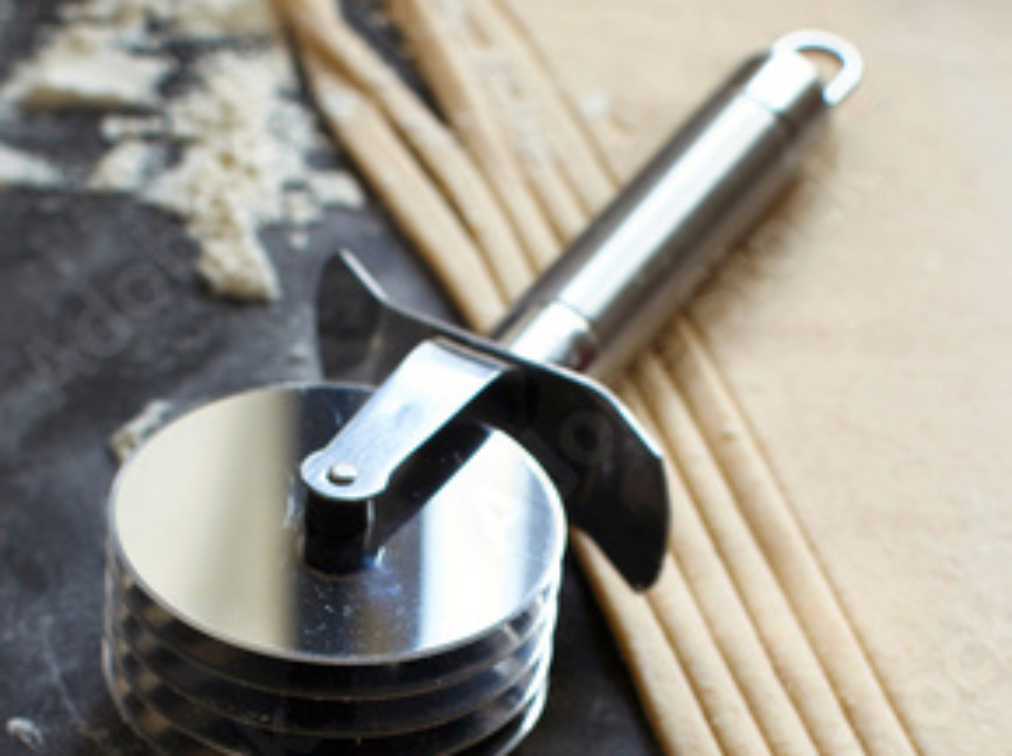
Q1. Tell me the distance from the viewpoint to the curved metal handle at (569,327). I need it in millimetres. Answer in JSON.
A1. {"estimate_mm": 418}

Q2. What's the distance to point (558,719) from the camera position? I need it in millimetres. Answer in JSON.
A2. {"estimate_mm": 400}

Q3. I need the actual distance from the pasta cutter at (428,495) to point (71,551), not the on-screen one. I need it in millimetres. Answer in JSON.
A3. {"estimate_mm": 70}

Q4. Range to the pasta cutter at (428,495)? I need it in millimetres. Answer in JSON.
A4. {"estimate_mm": 378}

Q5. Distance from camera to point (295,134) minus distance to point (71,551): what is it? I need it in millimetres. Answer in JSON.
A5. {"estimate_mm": 83}

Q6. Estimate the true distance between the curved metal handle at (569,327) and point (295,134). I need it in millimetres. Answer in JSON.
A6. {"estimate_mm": 106}

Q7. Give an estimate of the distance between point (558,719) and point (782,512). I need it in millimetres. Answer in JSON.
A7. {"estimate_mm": 57}

